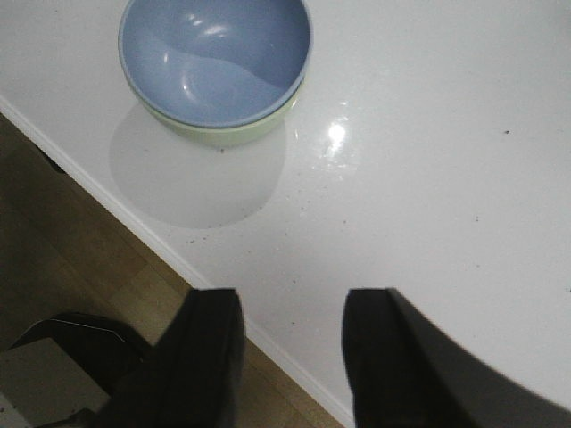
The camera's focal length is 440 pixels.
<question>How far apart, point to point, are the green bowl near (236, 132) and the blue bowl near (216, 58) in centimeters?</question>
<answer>The distance of the green bowl near (236, 132) from the blue bowl near (216, 58) is about 10.5 cm.</answer>
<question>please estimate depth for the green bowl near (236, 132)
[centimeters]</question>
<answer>The z-distance from the camera to the green bowl near (236, 132) is 30.2 cm.</answer>
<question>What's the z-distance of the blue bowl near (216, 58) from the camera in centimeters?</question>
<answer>Along the camera's viewing axis, the blue bowl near (216, 58) is 37.3 cm out.</answer>
